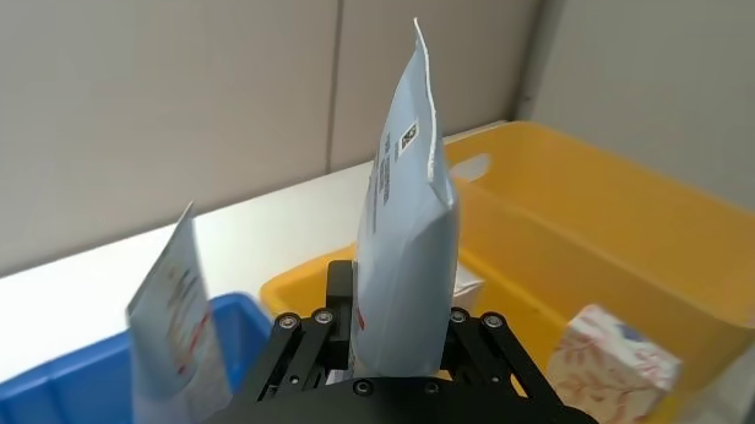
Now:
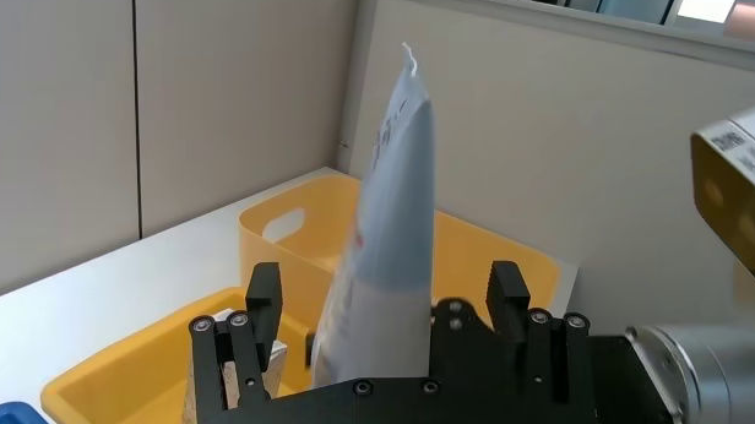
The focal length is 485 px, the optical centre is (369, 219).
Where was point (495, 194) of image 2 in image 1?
[707, 157]
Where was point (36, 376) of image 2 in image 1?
[246, 279]
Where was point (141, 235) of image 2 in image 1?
[328, 169]
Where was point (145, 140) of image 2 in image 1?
[341, 77]
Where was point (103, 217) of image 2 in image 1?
[300, 148]
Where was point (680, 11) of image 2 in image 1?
out of view
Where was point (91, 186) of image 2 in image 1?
[293, 118]
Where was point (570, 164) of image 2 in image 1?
out of view
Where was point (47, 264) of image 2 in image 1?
[253, 186]
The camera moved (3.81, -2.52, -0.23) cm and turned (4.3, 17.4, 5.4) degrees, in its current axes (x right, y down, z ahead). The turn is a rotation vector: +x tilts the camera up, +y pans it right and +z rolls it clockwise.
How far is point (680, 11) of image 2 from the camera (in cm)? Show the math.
Match in image 1: out of view, so can't triangulate
Depth ≈ 206.0 cm
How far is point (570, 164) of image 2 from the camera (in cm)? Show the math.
Match in image 1: out of view, so can't triangulate
Depth ≈ 72.7 cm
